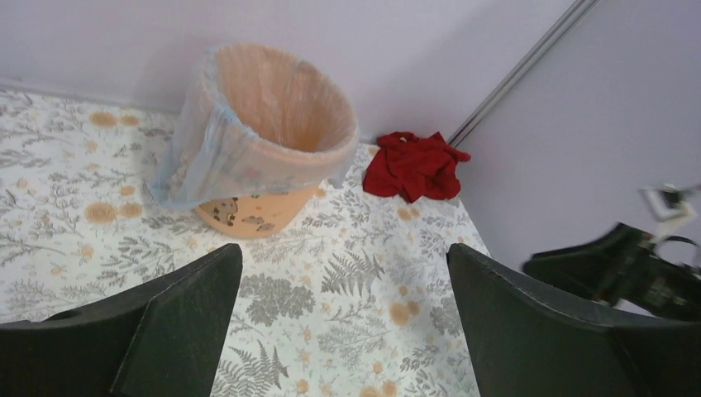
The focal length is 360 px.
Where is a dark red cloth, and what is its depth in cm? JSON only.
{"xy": [415, 161], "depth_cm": 94.6}
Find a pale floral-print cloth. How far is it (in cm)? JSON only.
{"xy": [346, 330], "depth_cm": 61.2}
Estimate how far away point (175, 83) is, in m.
0.679
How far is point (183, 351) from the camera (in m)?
0.097
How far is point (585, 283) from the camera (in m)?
0.392
